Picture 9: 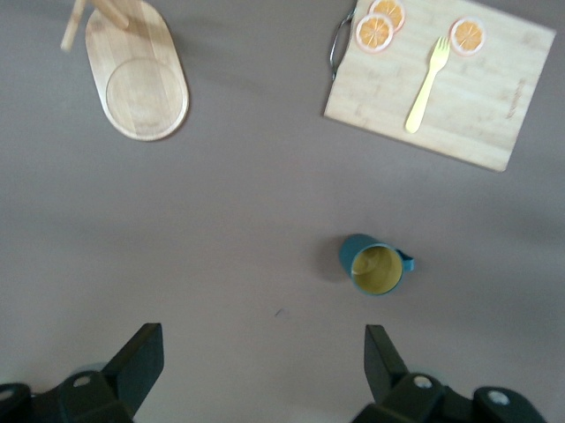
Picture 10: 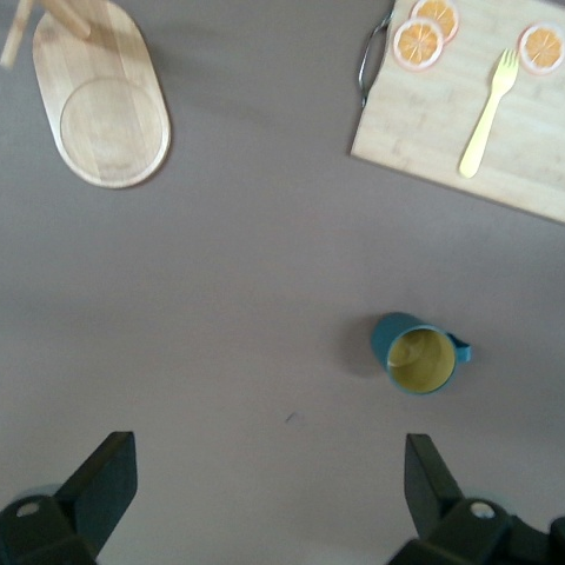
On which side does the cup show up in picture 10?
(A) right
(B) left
A

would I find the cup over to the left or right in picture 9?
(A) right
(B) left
A

